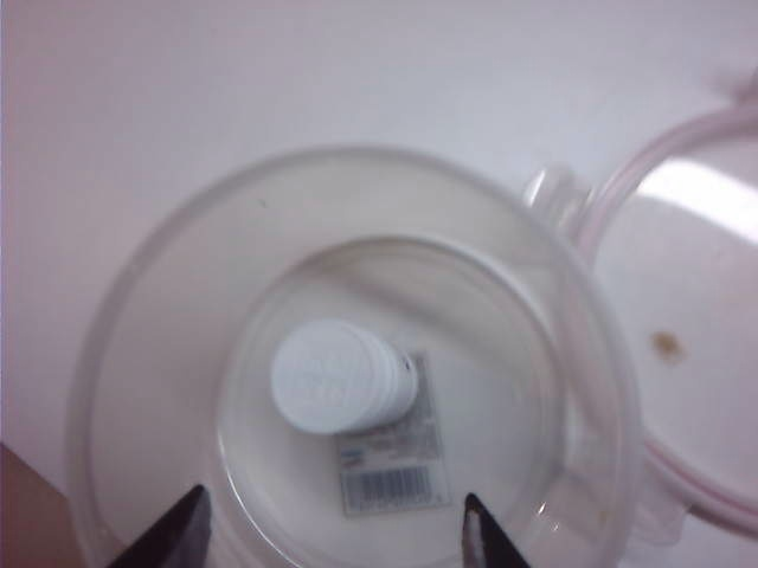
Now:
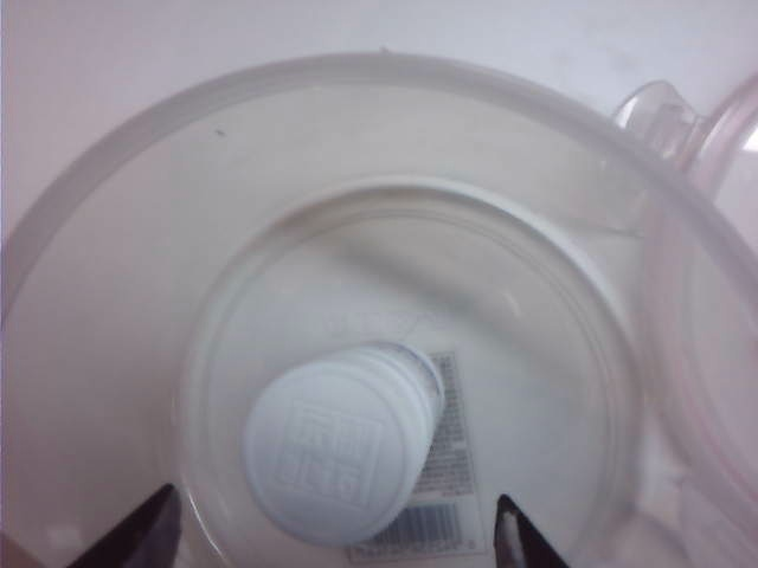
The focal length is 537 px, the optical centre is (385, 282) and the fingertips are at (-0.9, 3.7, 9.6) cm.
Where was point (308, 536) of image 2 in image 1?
[310, 427]
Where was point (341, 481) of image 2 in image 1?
[332, 392]
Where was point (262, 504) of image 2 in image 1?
[281, 413]
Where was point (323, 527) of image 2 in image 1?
[320, 420]
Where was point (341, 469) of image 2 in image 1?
[332, 385]
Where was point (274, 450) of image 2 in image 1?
[290, 376]
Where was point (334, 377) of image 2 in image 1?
[331, 328]
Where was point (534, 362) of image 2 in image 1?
[485, 358]
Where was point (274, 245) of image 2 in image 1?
[298, 277]
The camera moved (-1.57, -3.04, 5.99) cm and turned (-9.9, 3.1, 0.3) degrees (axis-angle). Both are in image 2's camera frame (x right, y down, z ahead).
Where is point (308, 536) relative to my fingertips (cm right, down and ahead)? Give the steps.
In image 1: (310, 427)
Lens distortion: small
With the camera's turn undone = (310, 427) rotated by (9.9, -3.1, -0.3) degrees = (283, 332)
Disparity in y = 332 - 536 = -204 px
Pixels from centre = 332 - 282 = 50 px
Depth = (focal length * move down - pixels from centre * move ahead) / disparity = (537 * (-3.04) - 50 * 5.99) / (-204) = (-1632.48 - 299.5) / (-204) = -1931.98 / (-204) = 9.5 cm
Right of the camera = (x - centre x) * depth / focal length = (308 - 385) * 9.5 / 537 = -1.4 cm
Down from the camera = (y - centre y) * depth / focal length = (536 - 282) * 9.5 / 537 = 4.5 cm
Offset = (right, down, depth) - fingertips = (-1.4, 4.5, 9.5) - (-0.9, 3.7, 9.6) = (-0.5, 0.8, -0.1) cm
Between the fingers? yes
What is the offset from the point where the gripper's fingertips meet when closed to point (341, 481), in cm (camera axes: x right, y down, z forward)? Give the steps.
In image 1: (332, 392)
Lens distortion: small
With the camera's turn undone = (332, 392) rotated by (9.9, -3.1, -0.3) degrees = (304, 298)
Disparity in y = 298 - 481 = -183 px
Pixels from centre = 298 - 282 = 16 px
Depth = (focal length * move down - pixels from centre * move ahead) / disparity = (537 * (-3.04) - 16 * 5.99) / (-183) = (-1632.48 - 95.84) / (-183) = -1728.32 / (-183) = 9.4 cm
Right of the camera = (x - centre x) * depth / focal length = (341 - 385) * 9.4 / 537 = -0.8 cm
Down from the camera = (y - centre y) * depth / focal length = (481 - 282) * 9.4 / 537 = 3.5 cm
Offset = (right, down, depth) - fingertips = (-0.8, 3.5, 9.4) - (-0.9, 3.7, 9.6) = (0.1, -0.2, -0.2) cm
Between the fingers? yes
